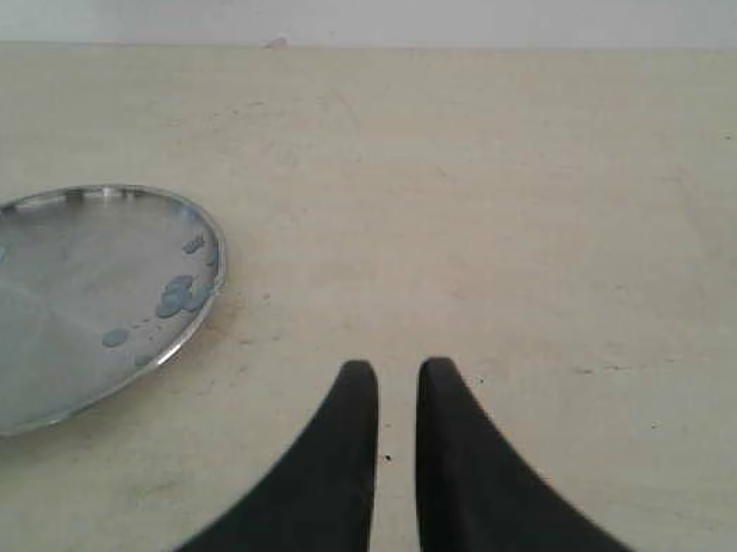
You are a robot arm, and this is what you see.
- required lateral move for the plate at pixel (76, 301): Left.
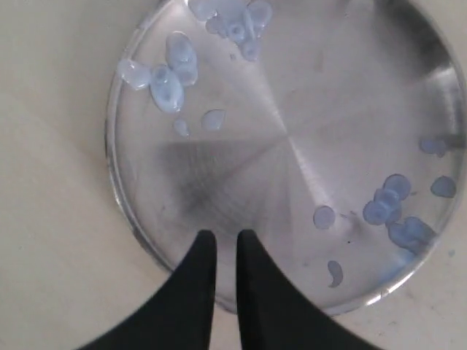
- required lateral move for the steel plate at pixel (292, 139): Right.
